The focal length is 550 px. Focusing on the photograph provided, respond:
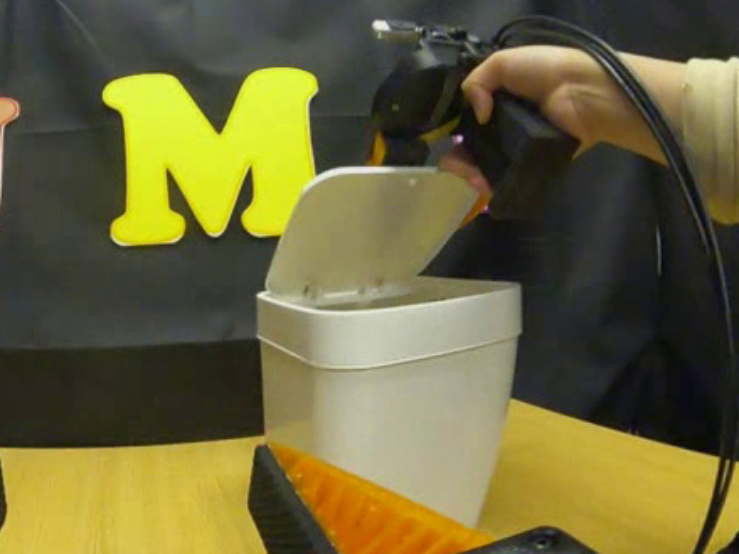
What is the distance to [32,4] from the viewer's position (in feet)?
2.037

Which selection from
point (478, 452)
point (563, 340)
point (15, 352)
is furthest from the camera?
point (563, 340)

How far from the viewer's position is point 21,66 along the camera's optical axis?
24.31 inches

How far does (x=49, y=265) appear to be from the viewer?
25.01 inches

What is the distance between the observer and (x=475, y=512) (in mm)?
413

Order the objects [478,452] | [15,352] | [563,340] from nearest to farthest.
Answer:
[478,452], [15,352], [563,340]

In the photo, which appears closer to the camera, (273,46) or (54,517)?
(54,517)

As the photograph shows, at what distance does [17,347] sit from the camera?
0.609 metres

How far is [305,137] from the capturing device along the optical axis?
787 millimetres

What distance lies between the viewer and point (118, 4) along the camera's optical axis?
0.669 meters

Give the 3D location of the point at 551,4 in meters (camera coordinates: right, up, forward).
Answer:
(0.451, 0.600, 0.969)

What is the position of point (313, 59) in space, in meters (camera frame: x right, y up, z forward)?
(-0.066, 0.387, 0.797)

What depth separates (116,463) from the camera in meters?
0.626

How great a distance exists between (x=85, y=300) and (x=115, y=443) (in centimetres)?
24.3

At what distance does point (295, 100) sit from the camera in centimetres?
78.1

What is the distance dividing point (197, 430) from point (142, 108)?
540 millimetres

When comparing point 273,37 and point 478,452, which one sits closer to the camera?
point 478,452

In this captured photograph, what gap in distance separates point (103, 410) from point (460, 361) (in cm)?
53.4

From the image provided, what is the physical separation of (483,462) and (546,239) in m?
0.632

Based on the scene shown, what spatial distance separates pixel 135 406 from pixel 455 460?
19.34 inches

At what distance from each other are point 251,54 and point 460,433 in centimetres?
67.7

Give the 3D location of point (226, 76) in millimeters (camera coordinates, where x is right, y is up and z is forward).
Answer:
(-197, 341, 737)

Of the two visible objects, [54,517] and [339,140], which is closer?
[54,517]
